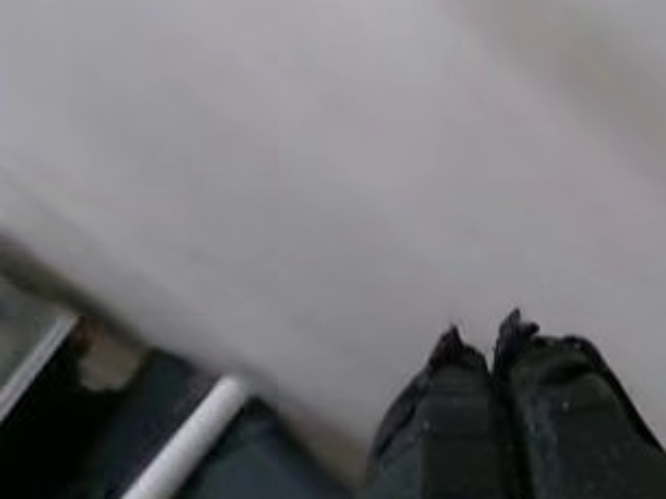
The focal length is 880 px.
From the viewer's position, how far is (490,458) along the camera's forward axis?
0.072 m

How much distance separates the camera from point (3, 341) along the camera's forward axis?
0.888m

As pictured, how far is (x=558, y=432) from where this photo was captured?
73mm

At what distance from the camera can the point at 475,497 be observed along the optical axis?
67mm

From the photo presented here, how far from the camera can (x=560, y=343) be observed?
0.095 meters
